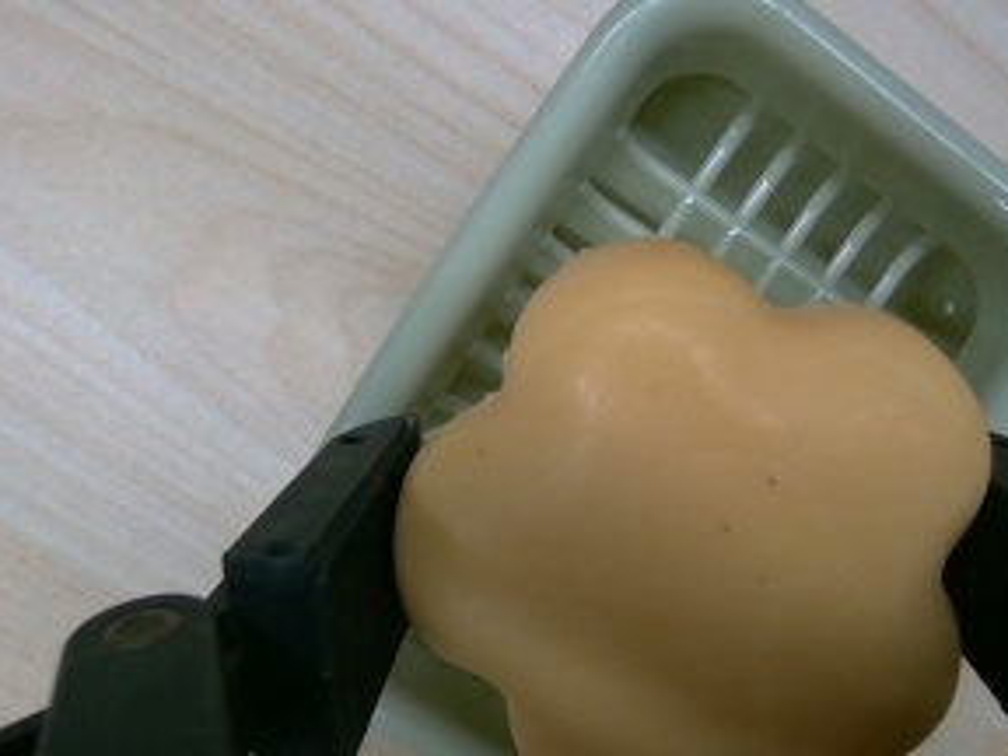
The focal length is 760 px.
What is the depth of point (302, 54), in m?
0.133
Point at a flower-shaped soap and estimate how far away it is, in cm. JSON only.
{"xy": [684, 516], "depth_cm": 7.2}
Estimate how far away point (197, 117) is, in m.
0.133
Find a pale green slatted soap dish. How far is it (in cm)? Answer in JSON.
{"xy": [726, 134], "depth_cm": 12.3}
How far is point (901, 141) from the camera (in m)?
0.113
